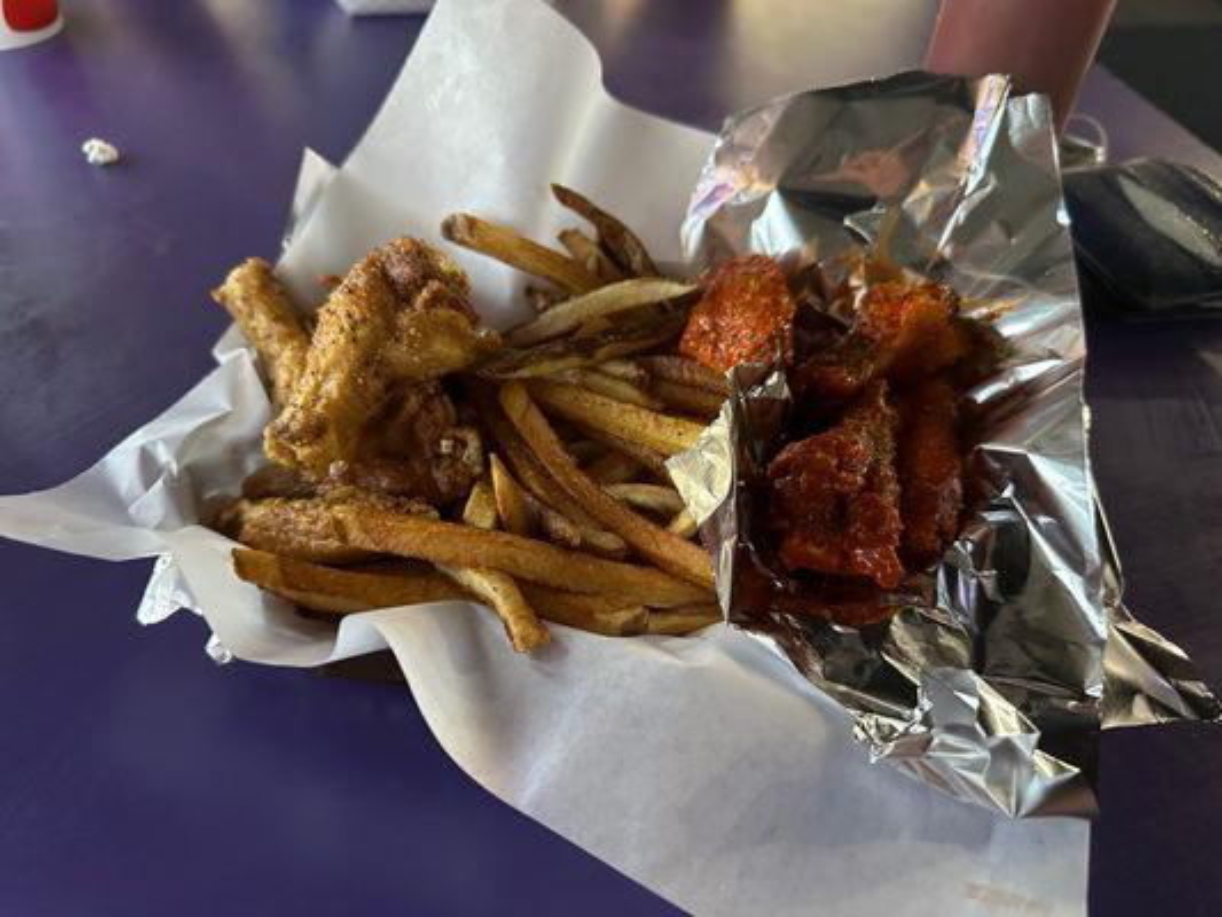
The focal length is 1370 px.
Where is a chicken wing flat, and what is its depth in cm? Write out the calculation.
Pixel: (374, 351)
Edges: (283, 464), (450, 260)
Size in the image = √((450 − 283)² + (464 − 260)²) = 264 px
True size ≈ 8.1 cm
Distance = focal length × true size ÷ size in the image = 1370 × 8.1 ÷ 264 = 42.0 cm
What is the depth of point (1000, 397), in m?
0.465
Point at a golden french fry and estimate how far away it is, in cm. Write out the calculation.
Pixel: (510, 558)
Edges: (326, 512), (707, 599)
Size in the image = √((707 − 326)² + (599 − 512)²) = 391 px
True size ≈ 11.4 cm
Distance = focal length × true size ÷ size in the image = 1370 × 11.4 ÷ 391 = 39.9 cm
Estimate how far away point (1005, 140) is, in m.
0.492
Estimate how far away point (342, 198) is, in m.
0.521
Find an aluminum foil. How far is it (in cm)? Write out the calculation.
Pixel: (1035, 521)
Edges: (856, 88), (1035, 810)
Size in the image = √((1035 − 856)² + (810 − 88)²) = 744 px
True size ≈ 23.2 cm
Distance = focal length × true size ÷ size in the image = 1370 × 23.2 ÷ 744 = 42.7 cm
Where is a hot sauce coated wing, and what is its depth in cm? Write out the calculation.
Pixel: (842, 496)
Edges: (831, 571), (872, 383)
Size in the image = √((872 − 831)² + (571 − 383)²) = 192 px
True size ≈ 5.8 cm
Distance = focal length × true size ÷ size in the image = 1370 × 5.8 ÷ 192 = 41.4 cm
